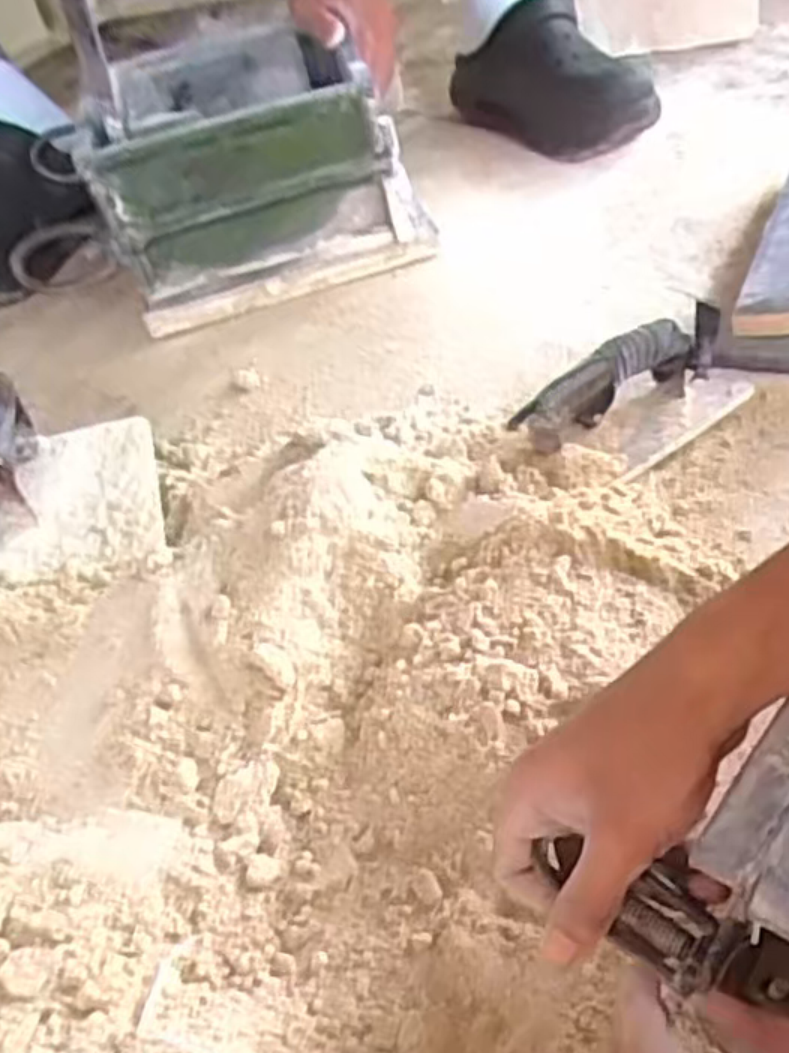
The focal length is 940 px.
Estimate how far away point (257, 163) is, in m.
0.704
